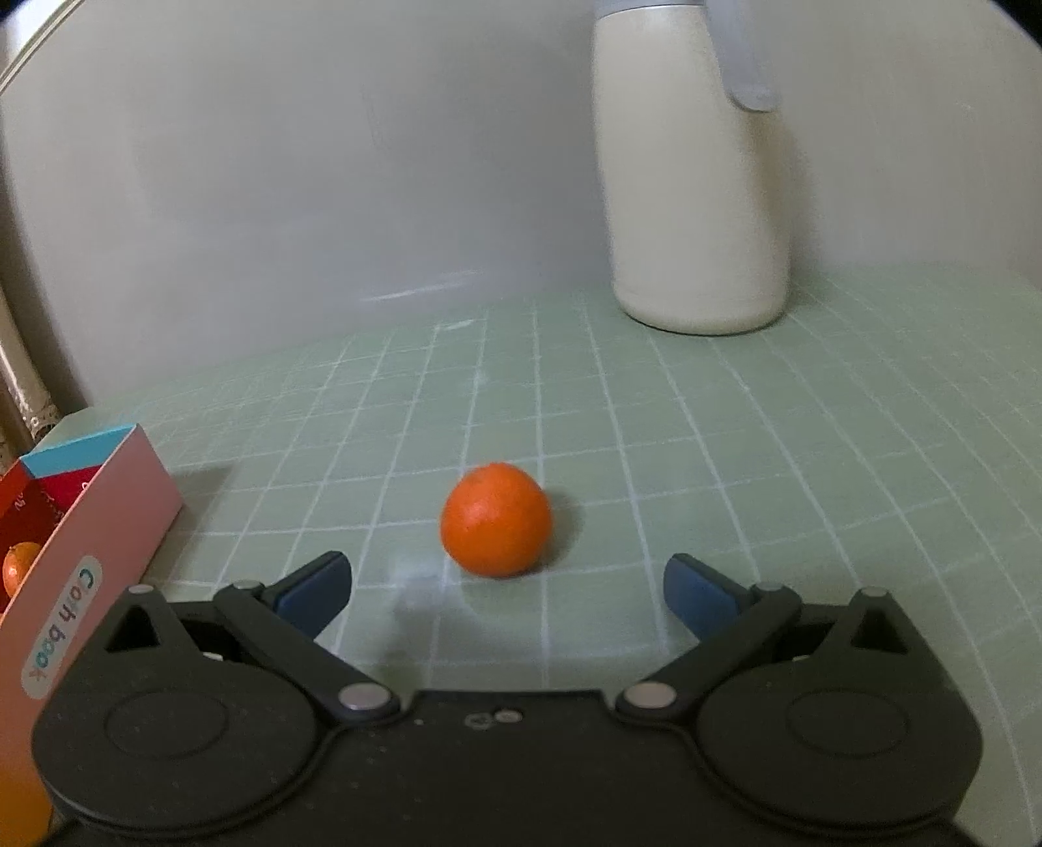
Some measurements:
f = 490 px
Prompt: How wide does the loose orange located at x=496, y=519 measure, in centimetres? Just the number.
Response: 3.7

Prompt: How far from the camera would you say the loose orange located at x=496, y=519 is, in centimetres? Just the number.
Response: 15.0

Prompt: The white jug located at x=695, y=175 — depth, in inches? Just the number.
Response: 8.7

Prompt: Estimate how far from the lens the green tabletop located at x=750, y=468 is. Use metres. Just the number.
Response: 0.184

